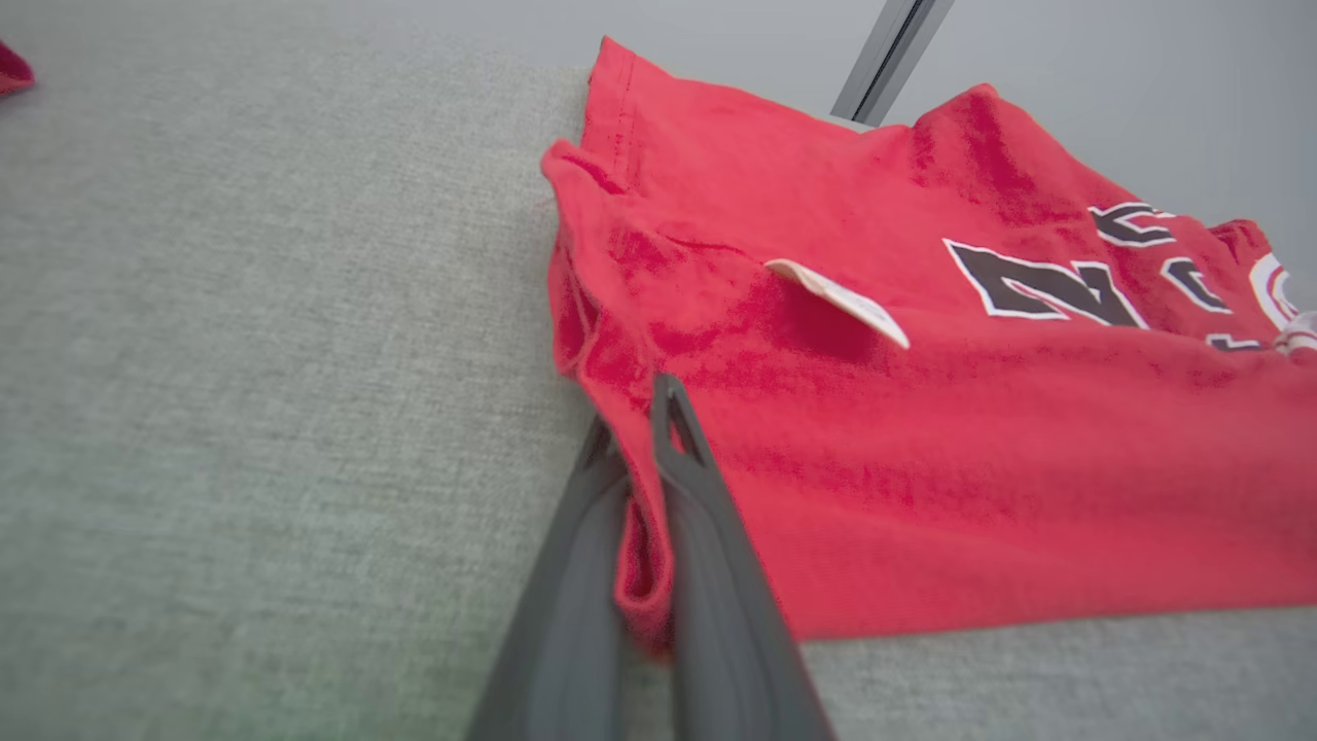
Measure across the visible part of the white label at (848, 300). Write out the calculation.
Physical size ≈ 3.6 cm
Endpoints: (778, 259), (906, 334)
Apparent size = √((906 − 778)² + (334 − 259)²) = 148 px
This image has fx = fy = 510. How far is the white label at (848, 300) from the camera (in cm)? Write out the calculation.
Depth = focal length × physical size ÷ apparent size = 510 × 3.6 ÷ 148 = 12.4 cm
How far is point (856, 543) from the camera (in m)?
0.097
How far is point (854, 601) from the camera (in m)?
0.092
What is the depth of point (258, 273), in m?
0.110
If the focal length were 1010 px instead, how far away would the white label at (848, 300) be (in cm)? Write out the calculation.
Depth = focal length × physical size ÷ apparent size = 1010 × 3.6 ÷ 148 = 24.6 cm
